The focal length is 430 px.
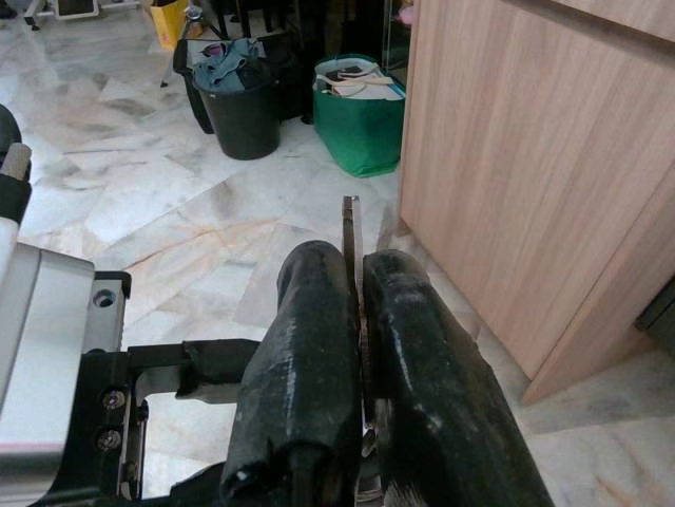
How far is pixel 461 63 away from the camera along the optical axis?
0.739 m

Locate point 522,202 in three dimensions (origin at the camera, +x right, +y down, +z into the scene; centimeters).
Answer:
(31.2, -7.4, 70.5)

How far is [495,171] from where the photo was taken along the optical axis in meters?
0.748

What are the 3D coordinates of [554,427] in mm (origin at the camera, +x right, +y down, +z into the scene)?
(453, 370, 871)

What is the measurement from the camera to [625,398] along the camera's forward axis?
90.5 centimetres

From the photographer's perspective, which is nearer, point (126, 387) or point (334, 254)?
point (334, 254)

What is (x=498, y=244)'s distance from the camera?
31.73 inches

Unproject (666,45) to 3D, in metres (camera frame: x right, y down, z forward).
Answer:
(0.336, -0.202, 0.431)

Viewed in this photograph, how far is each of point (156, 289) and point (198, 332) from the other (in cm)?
20.4

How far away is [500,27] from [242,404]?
2.330 ft

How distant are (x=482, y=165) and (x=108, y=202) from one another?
1.226m

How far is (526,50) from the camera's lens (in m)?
0.593

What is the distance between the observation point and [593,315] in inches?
26.65

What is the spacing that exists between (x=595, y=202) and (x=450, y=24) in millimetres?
389

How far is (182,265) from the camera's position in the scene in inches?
48.34

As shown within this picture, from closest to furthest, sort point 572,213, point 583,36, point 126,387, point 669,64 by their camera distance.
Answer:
point 126,387 → point 669,64 → point 583,36 → point 572,213

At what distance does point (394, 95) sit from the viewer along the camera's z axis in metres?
1.353

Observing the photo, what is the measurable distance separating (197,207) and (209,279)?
32.0cm

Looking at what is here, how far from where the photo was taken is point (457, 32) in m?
0.720

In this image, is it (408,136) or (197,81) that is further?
(197,81)

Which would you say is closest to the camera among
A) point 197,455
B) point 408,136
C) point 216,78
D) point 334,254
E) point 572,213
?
point 334,254

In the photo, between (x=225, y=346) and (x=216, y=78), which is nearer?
(x=225, y=346)

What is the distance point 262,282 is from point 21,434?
3.569 ft
